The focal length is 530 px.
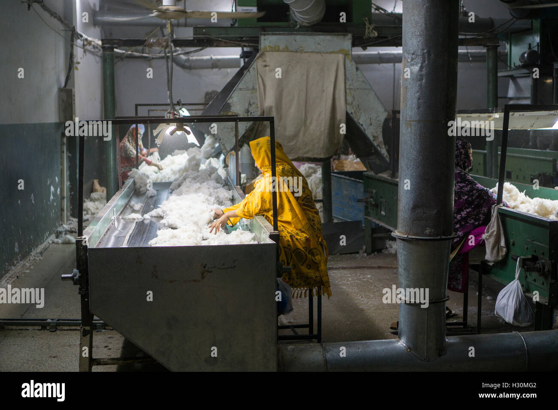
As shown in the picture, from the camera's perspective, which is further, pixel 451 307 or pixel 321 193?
pixel 321 193

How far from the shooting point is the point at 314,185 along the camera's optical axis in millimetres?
9352

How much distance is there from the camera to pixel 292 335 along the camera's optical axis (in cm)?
437

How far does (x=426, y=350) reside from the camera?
343cm

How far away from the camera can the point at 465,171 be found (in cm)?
462

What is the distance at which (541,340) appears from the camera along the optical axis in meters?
3.58

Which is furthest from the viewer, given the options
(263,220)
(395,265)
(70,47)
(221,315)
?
(70,47)

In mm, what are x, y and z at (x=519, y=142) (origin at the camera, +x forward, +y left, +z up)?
(9102, -4108, 1066)

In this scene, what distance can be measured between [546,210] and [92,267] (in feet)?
12.1

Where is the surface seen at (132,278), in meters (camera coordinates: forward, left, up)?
(3.06, 0.84, -0.42)

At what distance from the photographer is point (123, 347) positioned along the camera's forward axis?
14.3 ft

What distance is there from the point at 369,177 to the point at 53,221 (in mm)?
4799

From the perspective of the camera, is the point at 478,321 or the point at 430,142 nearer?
the point at 430,142

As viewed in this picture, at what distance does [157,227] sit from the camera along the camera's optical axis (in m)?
4.46

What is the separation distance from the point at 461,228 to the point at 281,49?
3.60 m

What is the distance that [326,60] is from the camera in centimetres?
688

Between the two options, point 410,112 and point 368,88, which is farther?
point 368,88

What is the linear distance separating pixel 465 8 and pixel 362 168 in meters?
4.20

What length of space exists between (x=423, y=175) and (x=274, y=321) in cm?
126

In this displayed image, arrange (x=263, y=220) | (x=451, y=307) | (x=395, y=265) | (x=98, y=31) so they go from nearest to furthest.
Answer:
(x=263, y=220) < (x=451, y=307) < (x=395, y=265) < (x=98, y=31)

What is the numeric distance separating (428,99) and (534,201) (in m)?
2.18

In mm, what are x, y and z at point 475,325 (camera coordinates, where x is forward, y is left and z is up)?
(4789, -1768, -1086)

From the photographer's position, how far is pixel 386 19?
8.52 m
